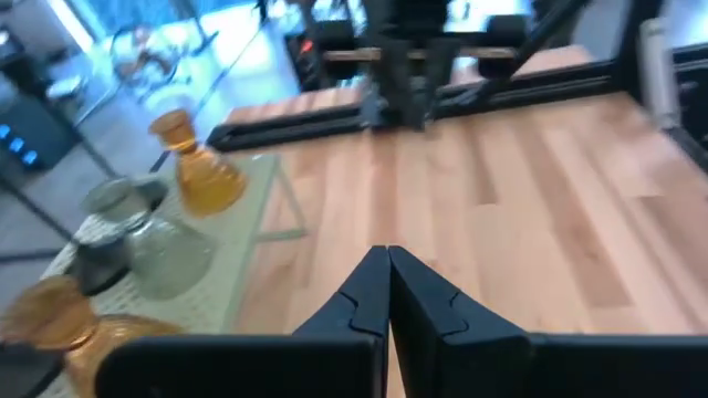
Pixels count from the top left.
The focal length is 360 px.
1. Camera distance of point (669, 202)?
41.8 centimeters
2. How far does the camera sit from point (176, 219)?
37.3 centimeters
3. Would you say point (172, 87) lies more than 200 centimeters from where the camera is? Write 1 for yes and 0 for no.
1
4. Camera-to-point (197, 73) range?
365.3 centimeters
